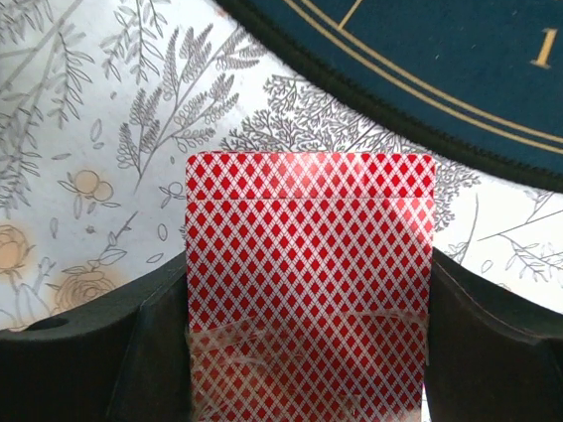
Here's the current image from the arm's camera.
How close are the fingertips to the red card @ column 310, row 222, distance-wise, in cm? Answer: Around 4.3 centimetres.
